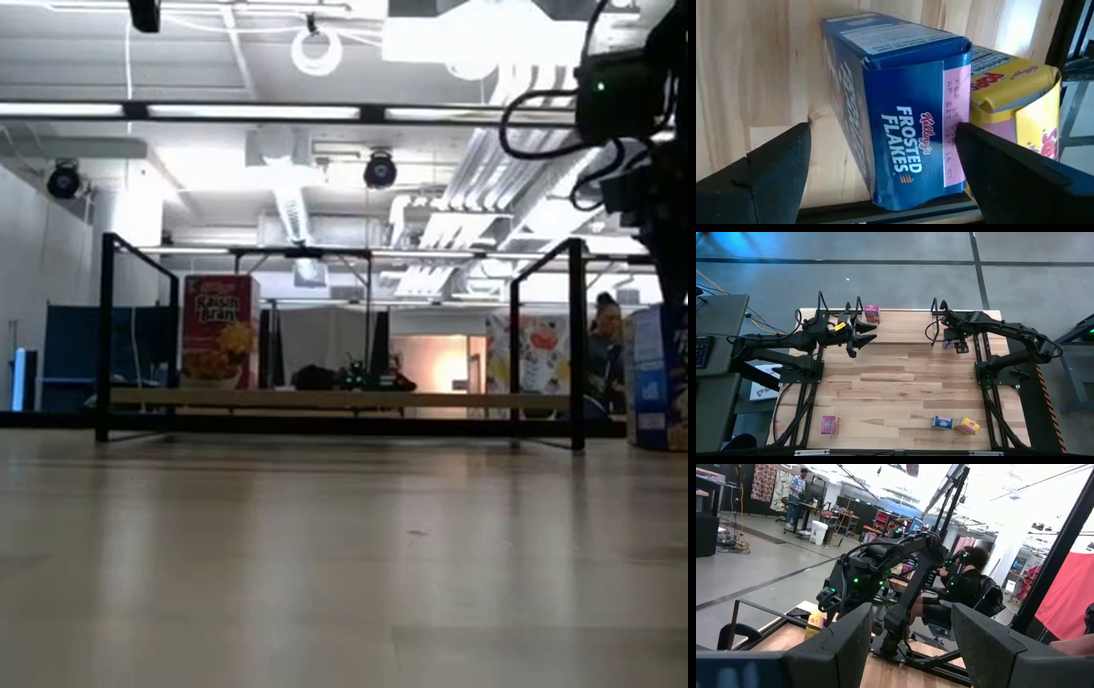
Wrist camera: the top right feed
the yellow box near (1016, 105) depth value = 0.104 metres
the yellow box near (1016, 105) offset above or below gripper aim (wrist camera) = up by 0.013 metres
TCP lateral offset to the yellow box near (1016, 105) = right by 0.049 metres
